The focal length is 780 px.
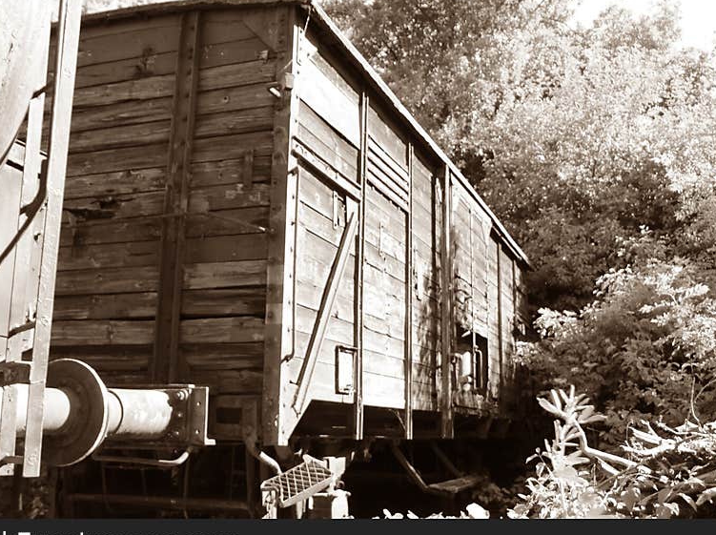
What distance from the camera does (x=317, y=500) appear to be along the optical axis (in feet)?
18.9

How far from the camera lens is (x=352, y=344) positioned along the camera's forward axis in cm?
661

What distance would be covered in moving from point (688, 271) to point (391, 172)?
4.97 meters

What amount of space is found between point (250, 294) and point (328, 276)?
35.8 inches

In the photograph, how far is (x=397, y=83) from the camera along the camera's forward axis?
20.6m

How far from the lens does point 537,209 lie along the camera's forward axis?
1686 centimetres

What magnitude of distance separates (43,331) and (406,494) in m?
8.59

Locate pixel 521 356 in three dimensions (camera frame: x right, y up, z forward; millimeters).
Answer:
(2538, -1373, 12084)

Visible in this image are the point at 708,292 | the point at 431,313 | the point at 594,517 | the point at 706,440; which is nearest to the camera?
the point at 594,517

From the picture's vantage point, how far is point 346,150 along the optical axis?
22.4 ft

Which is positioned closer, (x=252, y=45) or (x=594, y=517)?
(x=594, y=517)

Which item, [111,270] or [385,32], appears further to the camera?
[385,32]

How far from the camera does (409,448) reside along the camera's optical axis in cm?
1002

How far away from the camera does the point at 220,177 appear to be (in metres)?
5.73

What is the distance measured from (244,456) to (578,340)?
617 cm

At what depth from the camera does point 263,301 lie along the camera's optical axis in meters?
5.39

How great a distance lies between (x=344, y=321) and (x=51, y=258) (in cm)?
357

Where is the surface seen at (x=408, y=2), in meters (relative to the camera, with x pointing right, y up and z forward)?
(1.40, 7.36, 21.73)

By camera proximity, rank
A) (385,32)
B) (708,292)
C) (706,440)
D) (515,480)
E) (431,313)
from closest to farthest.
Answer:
1. (706,440)
2. (431,313)
3. (708,292)
4. (515,480)
5. (385,32)

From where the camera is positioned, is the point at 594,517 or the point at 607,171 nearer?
the point at 594,517

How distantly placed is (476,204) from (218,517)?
267 inches

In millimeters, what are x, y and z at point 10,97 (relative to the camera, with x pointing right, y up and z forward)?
(-1238, 604, 2772)

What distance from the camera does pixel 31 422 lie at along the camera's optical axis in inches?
118
